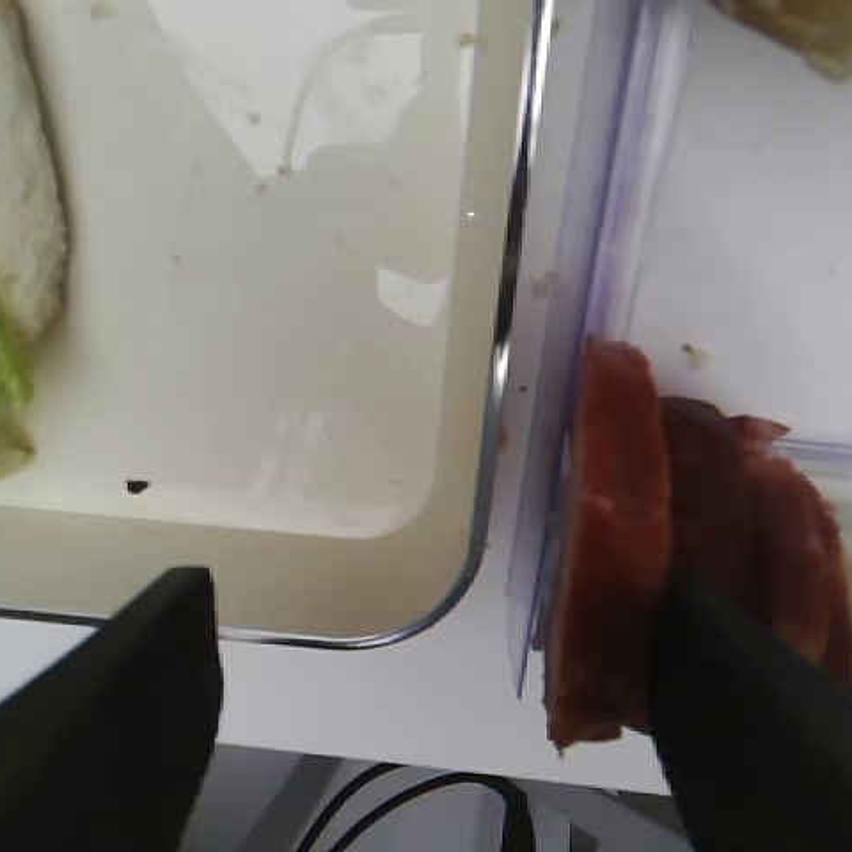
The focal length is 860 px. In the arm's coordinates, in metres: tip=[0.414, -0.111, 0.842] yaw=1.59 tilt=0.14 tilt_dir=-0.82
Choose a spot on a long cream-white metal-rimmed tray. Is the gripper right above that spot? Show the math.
Long cream-white metal-rimmed tray: pixel (286, 169)
Spot straight below the gripper: (468, 406)
Offset right in the picture: about -0.036 m
Offset up in the picture: about 0.048 m
Picture right, in the arm's axes = (cos(yaw), sin(yaw)) = (cos(1.59), sin(1.59)) = (-0.019, 1.000)
Picture up, in the arm's axes = (-sin(yaw), cos(yaw)) = (-1.000, -0.019)
Move = offset right * picture right + offset up * picture up = -0.036 * (-0.019, 1.000) + 0.048 * (-1.000, -0.019) = (-0.047, -0.037) m
New position = tip + move = (0.414, -0.111) + (-0.047, -0.037) = (0.367, -0.148) m
Length of the move = sqrt((-0.047)^2 + (-0.037)^2) = 0.060 m
Lined up (within 0.02 m)? 0.060 >= 0.02, so no
